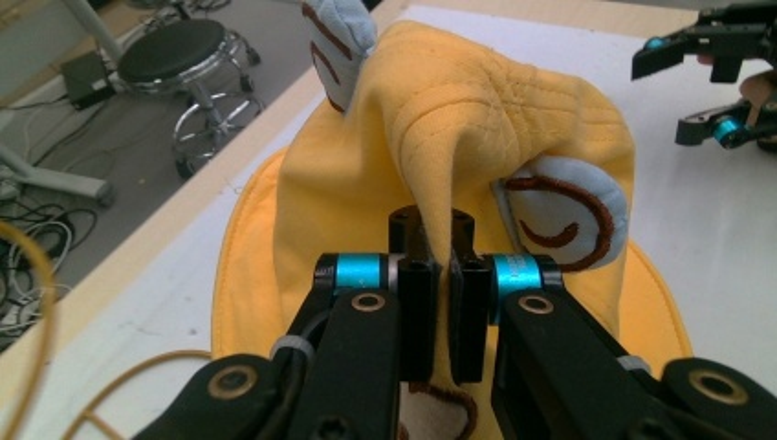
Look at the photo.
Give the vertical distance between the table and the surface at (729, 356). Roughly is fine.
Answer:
Approximately 0.00 meters.
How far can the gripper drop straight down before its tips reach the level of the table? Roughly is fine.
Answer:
Approximately 0.19 meters.
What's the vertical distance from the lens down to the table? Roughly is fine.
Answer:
Approximately 0.28 meters.
